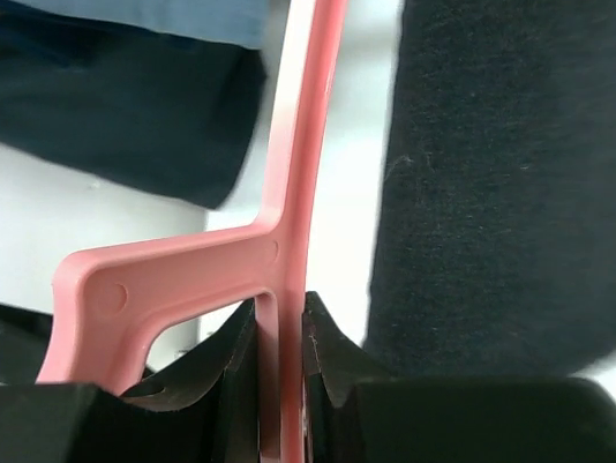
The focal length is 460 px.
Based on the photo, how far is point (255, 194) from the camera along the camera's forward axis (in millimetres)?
643

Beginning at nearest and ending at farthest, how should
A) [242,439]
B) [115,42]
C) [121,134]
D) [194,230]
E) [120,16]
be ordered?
1. [242,439]
2. [120,16]
3. [115,42]
4. [121,134]
5. [194,230]

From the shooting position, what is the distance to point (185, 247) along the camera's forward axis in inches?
3.78

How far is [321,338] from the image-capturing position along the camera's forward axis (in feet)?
0.33

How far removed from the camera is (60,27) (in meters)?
0.44

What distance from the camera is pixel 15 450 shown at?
3.1cm

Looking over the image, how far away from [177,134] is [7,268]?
286mm

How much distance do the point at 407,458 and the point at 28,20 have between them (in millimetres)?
515

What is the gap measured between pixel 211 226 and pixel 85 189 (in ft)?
0.62

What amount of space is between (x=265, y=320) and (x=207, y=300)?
23mm

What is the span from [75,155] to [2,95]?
9.8 cm

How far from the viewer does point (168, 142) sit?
23.79 inches

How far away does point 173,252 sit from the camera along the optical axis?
93 mm

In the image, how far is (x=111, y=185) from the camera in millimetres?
677

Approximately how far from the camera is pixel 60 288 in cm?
7.7

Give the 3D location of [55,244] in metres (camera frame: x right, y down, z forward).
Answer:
(-0.355, 0.018, 0.631)

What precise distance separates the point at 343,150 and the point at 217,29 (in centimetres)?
20.5

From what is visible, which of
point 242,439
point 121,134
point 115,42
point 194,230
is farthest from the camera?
point 194,230

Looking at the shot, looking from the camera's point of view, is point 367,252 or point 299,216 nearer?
point 299,216

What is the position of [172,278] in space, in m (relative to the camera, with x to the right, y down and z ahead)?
(-0.028, 0.010, 0.093)

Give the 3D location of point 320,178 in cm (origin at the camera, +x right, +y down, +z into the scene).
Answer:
(1.4, -6.4, 55.3)

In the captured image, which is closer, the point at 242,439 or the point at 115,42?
the point at 242,439
